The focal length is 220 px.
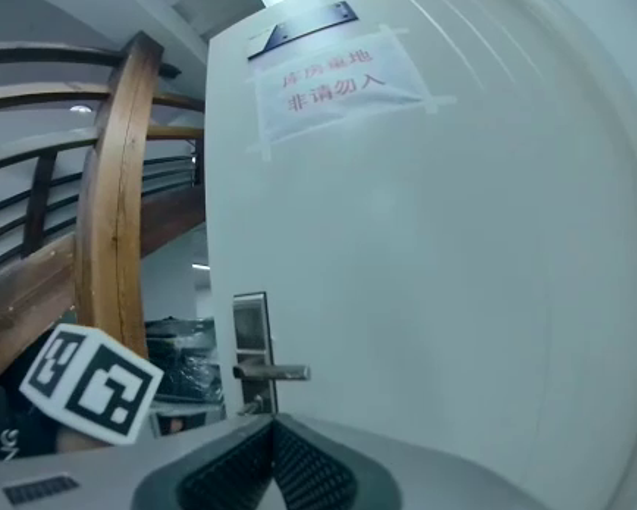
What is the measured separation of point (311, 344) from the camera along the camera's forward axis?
0.32 m

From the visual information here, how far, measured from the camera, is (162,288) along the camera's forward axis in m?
2.05

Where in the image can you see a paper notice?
(335, 78)

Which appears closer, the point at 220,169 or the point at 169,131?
the point at 220,169

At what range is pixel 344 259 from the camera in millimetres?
331

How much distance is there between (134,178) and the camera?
0.52 metres

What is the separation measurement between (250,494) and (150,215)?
0.92m

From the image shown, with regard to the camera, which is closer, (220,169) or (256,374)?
(256,374)

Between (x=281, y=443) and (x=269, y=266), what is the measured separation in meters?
0.30

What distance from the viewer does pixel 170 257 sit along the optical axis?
88.61 inches

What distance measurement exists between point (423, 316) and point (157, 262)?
2.60 m

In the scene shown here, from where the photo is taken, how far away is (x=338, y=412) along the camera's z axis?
29.3 centimetres

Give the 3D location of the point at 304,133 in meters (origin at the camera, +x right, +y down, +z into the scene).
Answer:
(-0.019, -0.216, 0.382)

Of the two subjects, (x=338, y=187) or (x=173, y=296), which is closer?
(x=338, y=187)

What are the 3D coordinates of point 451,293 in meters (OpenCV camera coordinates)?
(0.181, 0.045, 0.286)

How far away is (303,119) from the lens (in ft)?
1.27

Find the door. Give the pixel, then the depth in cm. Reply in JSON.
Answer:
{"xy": [391, 277], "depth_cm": 31.0}

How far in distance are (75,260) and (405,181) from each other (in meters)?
0.78

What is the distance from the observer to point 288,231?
363mm
